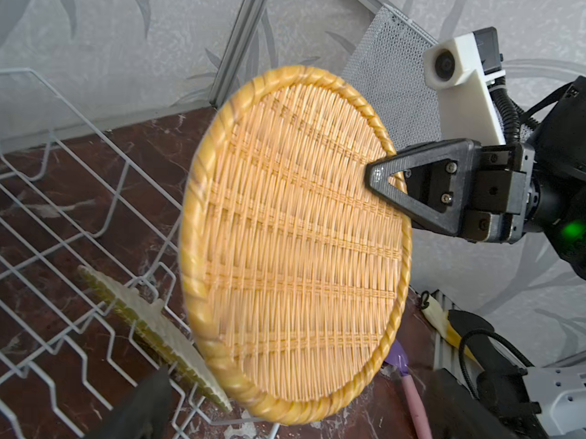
- remaining gripper advance to the yellow woven round plate seen at (297, 246): 8.4 cm
